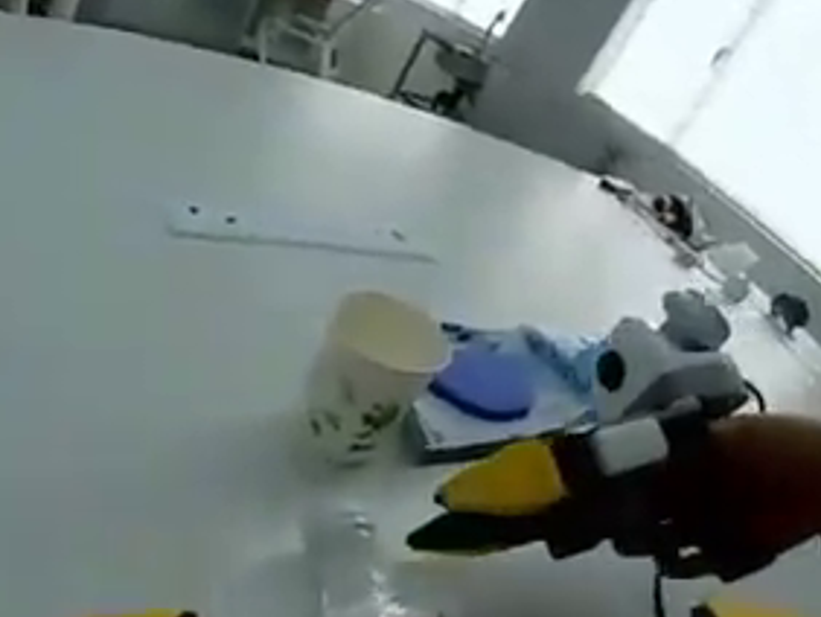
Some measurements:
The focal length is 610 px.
object length the paper cup near x=371, y=368: 3.8 inches
depth of the paper cup near x=371, y=368: 11.7 inches
the paper cup near x=371, y=368 real width: 2.1 inches
